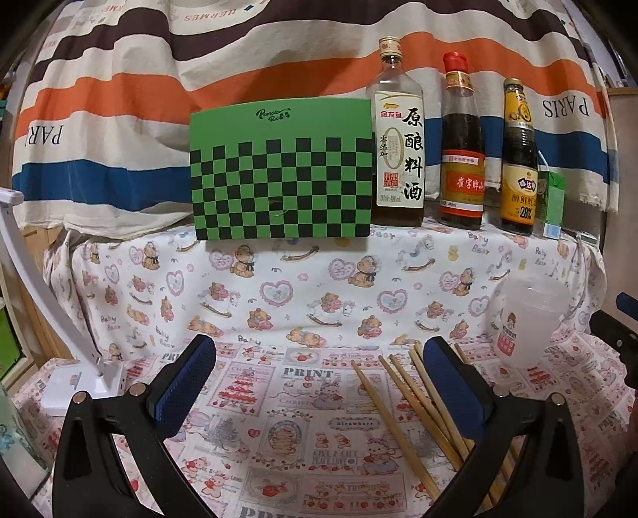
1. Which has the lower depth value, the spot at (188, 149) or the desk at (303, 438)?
The desk at (303, 438)
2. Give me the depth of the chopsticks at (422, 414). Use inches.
7.1 in
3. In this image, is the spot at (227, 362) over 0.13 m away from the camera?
Yes
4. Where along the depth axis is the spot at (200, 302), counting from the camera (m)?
0.271 m
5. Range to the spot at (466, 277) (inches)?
10.3 in
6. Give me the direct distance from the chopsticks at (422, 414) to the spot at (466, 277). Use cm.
17.2 cm
